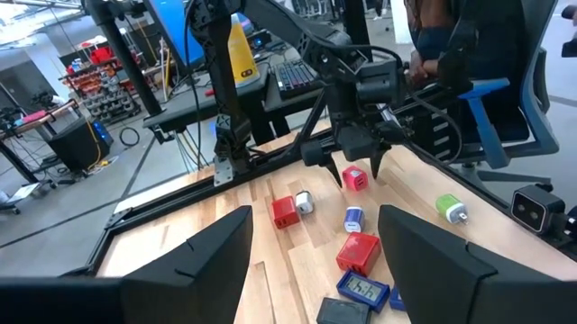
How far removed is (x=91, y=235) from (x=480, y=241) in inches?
121.71

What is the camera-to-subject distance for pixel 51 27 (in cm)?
459.5

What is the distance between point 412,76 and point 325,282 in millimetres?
899

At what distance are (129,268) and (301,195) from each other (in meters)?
0.39

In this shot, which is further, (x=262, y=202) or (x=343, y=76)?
(x=262, y=202)

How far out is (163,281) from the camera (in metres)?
0.06

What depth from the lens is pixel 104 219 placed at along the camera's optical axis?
9.204 ft

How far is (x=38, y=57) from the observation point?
4611mm

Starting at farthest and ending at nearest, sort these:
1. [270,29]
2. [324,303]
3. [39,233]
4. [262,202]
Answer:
[39,233]
[262,202]
[270,29]
[324,303]

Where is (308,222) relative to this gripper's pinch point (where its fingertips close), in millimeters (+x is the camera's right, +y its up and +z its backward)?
(23, -88, -433)

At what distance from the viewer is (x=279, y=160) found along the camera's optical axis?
74.7cm

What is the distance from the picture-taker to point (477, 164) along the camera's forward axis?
1.28 m

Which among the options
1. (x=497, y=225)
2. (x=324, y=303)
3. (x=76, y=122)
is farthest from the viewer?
(x=76, y=122)

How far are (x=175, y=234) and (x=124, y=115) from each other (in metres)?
5.71

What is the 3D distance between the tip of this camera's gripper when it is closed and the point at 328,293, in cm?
34.1

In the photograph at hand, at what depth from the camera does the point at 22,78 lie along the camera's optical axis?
4505 mm

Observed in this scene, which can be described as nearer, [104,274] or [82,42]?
[104,274]

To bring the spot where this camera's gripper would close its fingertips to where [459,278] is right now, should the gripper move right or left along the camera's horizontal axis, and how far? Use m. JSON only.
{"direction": "right", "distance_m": 0.027}

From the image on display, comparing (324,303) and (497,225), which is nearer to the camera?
(324,303)

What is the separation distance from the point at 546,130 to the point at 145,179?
3418 mm

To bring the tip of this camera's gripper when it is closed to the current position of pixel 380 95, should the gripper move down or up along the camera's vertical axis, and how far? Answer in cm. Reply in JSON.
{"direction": "up", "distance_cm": 12.8}

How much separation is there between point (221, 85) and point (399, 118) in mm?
465

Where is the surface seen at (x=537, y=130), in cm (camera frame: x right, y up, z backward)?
(90.8, 12.9, -106.3)

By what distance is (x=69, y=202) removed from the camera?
3.46 m

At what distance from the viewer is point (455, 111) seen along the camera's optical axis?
2.581 ft

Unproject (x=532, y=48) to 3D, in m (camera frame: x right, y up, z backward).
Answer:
(0.794, 0.385, -0.951)

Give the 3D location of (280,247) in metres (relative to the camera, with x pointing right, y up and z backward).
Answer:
(-0.018, -0.145, -0.511)
